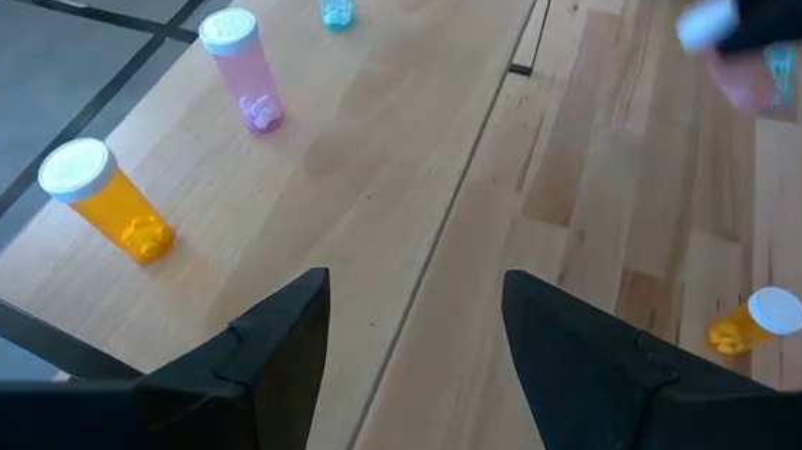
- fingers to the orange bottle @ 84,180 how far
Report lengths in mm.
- Around 137 mm, I'd say.
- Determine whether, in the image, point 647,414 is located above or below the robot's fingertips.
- In the image, point 647,414 is below the robot's fingertips.
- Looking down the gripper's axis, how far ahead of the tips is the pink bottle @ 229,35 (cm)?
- 12.7 cm forward.
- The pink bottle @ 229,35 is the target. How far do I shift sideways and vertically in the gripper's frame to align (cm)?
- Move the gripper 7.9 cm left and 5.8 cm up.
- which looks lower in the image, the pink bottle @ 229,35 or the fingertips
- The fingertips are lower in the image.
